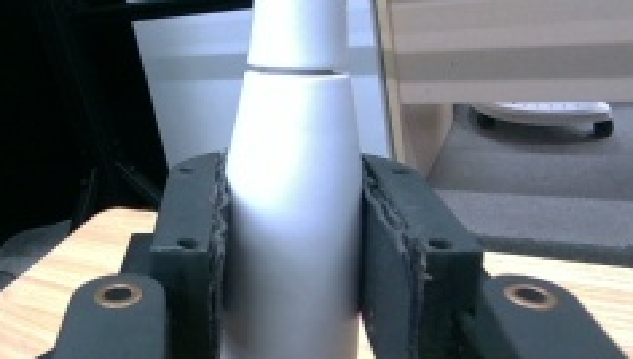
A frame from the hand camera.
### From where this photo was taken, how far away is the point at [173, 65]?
1.569 meters

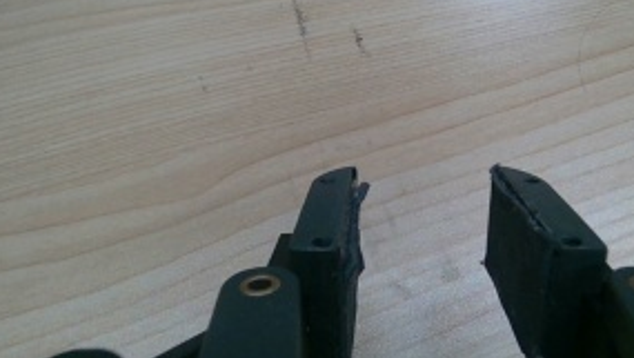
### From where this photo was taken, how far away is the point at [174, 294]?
0.149 meters

